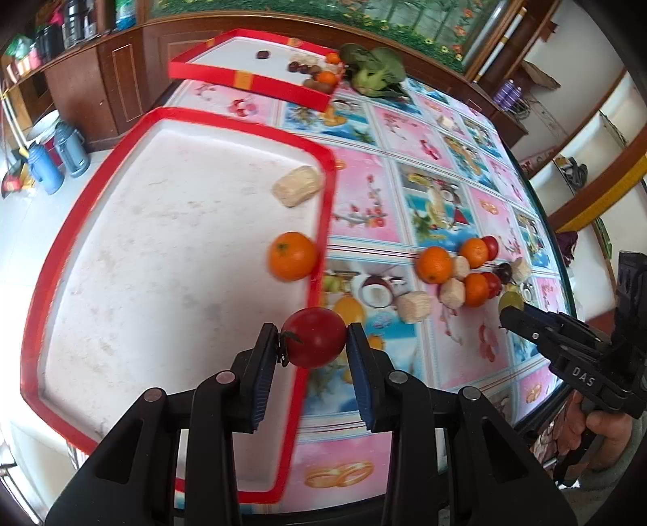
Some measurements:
Input: Would an on-camera flash light the red tomato near <320, 329> less strongly than the orange near <293, 253>?
Output: no
Input: Would the orange near <293, 253> need a longer hook than the red tomato near <320, 329> to pull it in to the camera?
Output: yes
